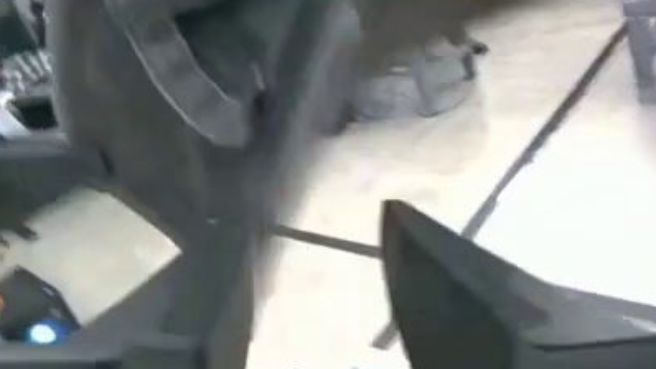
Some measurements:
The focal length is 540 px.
How far into the scene is the point at x=551, y=152, counting from the camera? Answer: 105.0 in
I'm trying to figure out if the point at x=98, y=326 or the point at x=449, y=297 is closer to the camera. Which? Answer: The point at x=98, y=326
Distance from camera to the point at x=94, y=326: does it exceed 1 in? Return a boolean. Answer: True
Figure out whether the point at x=203, y=259 or the point at x=622, y=65 is nearer the camera. Answer: The point at x=203, y=259
what depth is the point at x=548, y=134 at Answer: 110.6 in
If you stretched a string from the point at x=94, y=326 straight to the point at x=622, y=65, how long would it be? Answer: 142.3 in
Report the point-to-point distance between the point at x=449, y=297 and the point at x=548, y=134. Answer: 116.1 in
If you measured straight from the point at x=203, y=259 to the point at x=98, y=326 with a ruler, what would you get? Answer: 0.8 in
